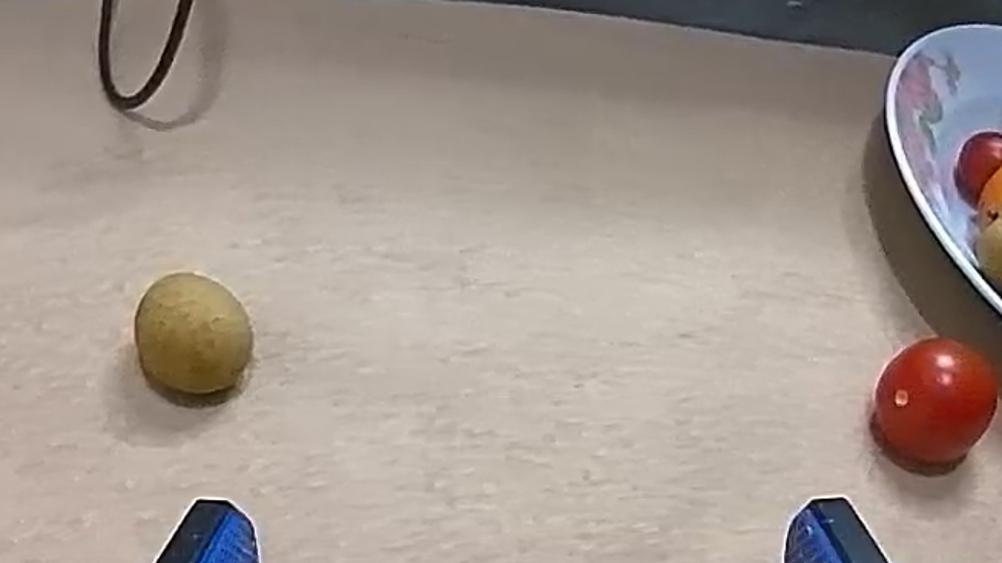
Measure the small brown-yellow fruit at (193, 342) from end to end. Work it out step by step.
True size ≈ 2.8 cm
Edge pixels: (193, 272), (193, 405)
Size in the image = 405 - 272 = 133 px
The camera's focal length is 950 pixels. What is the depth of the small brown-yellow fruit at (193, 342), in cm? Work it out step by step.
Depth = focal length · true size / size in the image = 950 · 2.8 / 133 = 20.0 cm
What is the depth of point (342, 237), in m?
0.236
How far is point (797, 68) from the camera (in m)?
0.333
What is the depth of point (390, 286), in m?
0.229
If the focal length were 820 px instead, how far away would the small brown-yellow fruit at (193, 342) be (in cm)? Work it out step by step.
Depth = focal length · true size / size in the image = 820 · 2.8 / 133 = 17.3 cm
